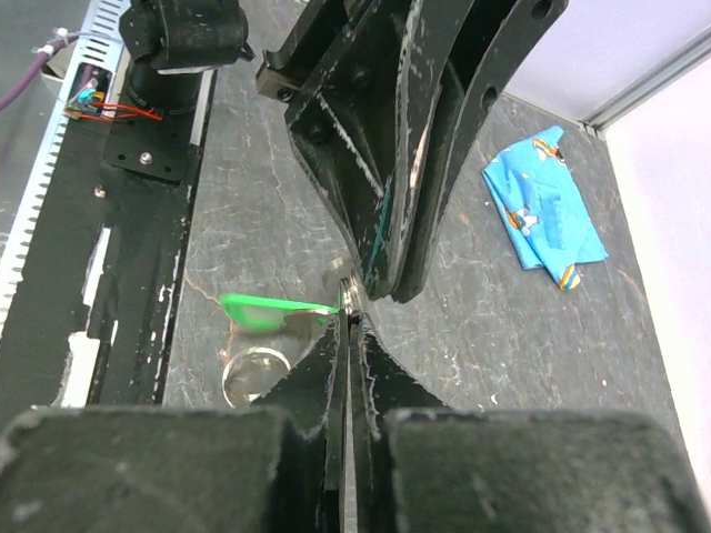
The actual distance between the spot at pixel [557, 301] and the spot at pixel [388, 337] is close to 28.7 cm.
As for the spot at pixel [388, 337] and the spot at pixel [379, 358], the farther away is the spot at pixel [388, 337].
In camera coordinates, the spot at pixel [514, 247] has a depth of 65.5 cm.
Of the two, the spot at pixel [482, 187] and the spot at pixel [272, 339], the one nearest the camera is the spot at pixel [272, 339].
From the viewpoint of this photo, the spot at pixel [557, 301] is 65.7 cm away.
